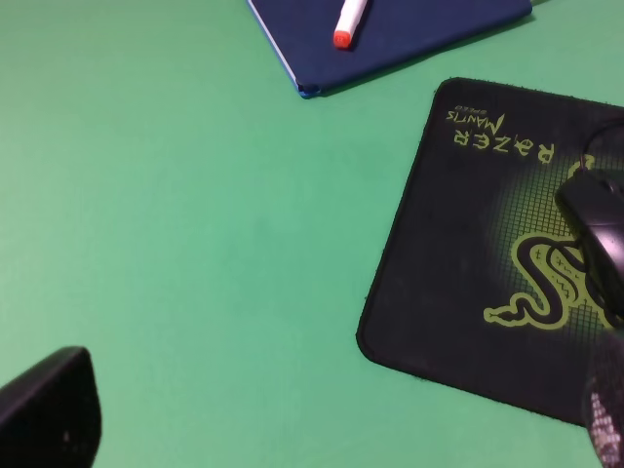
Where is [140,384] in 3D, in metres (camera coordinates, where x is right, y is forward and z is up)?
(-0.106, 0.373, -0.096)

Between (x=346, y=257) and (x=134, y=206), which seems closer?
(x=346, y=257)

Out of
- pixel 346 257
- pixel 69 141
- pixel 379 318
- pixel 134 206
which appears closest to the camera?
pixel 379 318

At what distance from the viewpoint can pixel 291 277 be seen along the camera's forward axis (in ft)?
1.323

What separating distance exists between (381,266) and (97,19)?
1.207 ft

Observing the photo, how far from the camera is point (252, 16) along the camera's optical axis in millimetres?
545

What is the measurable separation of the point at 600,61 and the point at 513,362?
0.894 feet

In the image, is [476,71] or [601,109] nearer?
[601,109]

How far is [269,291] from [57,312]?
14.4 cm

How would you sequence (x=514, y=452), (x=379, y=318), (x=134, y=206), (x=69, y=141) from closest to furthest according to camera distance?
1. (x=514, y=452)
2. (x=379, y=318)
3. (x=134, y=206)
4. (x=69, y=141)

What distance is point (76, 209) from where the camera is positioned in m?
0.448

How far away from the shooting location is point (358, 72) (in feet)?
1.591

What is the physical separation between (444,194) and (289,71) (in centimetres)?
16.7

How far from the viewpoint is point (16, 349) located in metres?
0.392

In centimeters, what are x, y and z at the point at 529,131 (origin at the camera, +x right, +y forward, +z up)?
(16.5, 45.0, 7.5)

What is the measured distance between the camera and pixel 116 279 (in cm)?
41.4

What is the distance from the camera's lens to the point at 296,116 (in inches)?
18.84

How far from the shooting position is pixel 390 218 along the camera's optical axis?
42.1cm

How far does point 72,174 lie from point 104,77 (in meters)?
0.104

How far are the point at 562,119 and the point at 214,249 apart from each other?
10.95 inches

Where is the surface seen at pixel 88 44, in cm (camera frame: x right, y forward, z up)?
(-20.2, 54.3, 16.9)

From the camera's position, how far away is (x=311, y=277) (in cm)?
40.2

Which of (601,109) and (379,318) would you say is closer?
(379,318)
